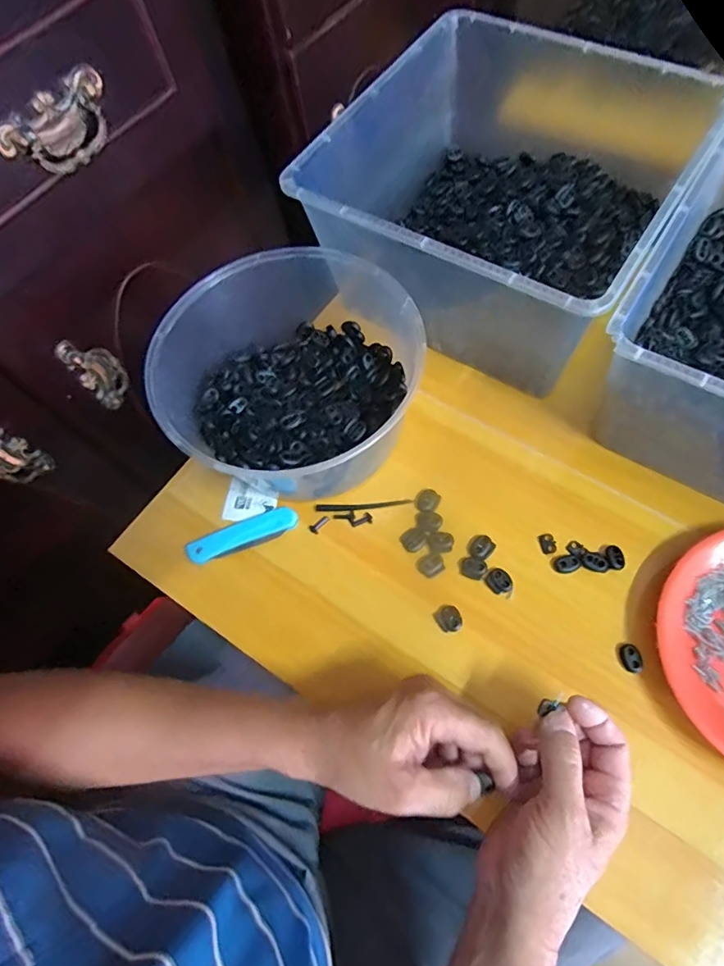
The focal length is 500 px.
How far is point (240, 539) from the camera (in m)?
0.450
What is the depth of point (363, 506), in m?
0.463
